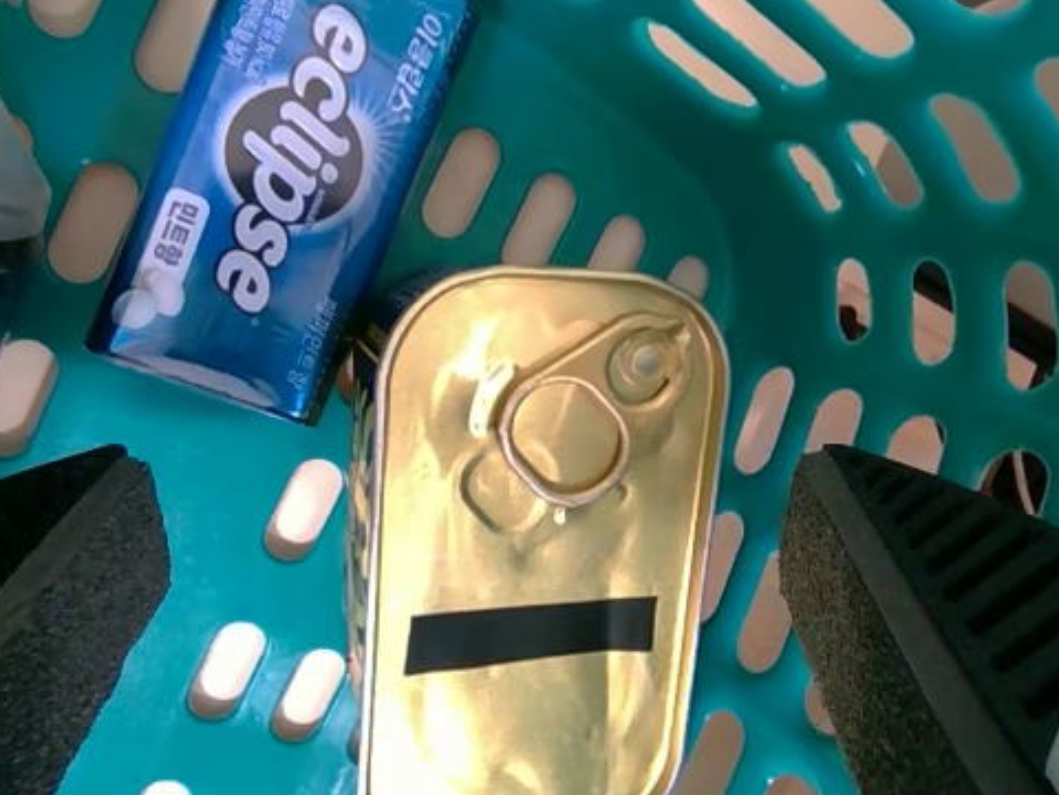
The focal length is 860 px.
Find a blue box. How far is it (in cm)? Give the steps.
Pixel: (329, 49)
Opposite edges: (173, 119), (397, 207)
Apparent size = sqrt((397 - 173)^2 + (207 - 119)^2) = 241 px
Real size: about 3.6 cm
Depth = focal length * real size / apparent size = 860 * 3.6 / 241 = 12.8 cm
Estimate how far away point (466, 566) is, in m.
0.133
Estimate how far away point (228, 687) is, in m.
0.173
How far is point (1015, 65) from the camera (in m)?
0.106
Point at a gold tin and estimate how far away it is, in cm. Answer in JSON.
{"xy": [541, 436], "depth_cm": 13.2}
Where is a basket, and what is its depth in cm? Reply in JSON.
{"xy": [605, 78], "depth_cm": 16.2}
